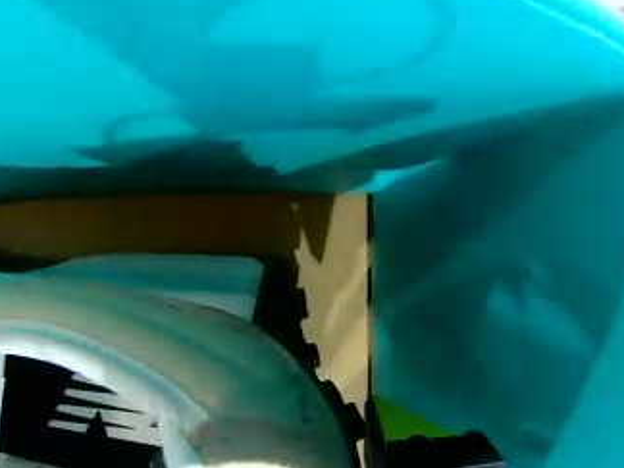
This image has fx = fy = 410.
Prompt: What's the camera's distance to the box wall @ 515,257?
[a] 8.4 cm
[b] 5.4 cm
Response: [a]

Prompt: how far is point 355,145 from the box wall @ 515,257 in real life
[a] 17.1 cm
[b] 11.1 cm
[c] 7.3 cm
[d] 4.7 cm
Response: [d]

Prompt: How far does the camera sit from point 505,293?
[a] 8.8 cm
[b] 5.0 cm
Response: [a]

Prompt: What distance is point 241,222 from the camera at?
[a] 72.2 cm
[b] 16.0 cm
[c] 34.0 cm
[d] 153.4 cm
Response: [b]

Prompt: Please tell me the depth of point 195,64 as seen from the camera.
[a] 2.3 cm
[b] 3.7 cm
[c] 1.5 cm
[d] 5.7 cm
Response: [d]

